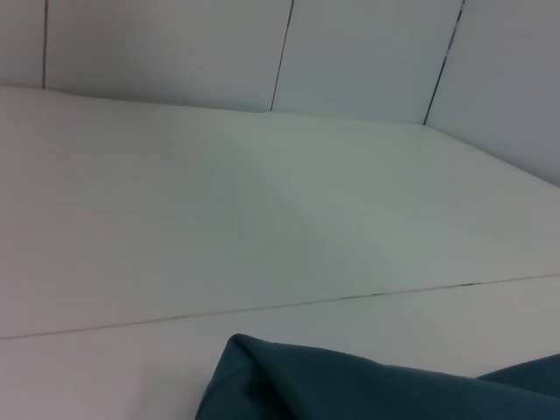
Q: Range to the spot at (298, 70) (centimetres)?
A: Its depth is about 99.3 centimetres.
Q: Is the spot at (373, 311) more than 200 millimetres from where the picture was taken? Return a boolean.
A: true
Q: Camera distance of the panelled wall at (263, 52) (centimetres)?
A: It's 94.8 centimetres away.
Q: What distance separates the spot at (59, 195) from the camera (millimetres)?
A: Roughly 506 millimetres from the viewpoint.
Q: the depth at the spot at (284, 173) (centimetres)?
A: The camera is 69.5 centimetres from the spot at (284, 173).
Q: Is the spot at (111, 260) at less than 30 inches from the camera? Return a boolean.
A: true
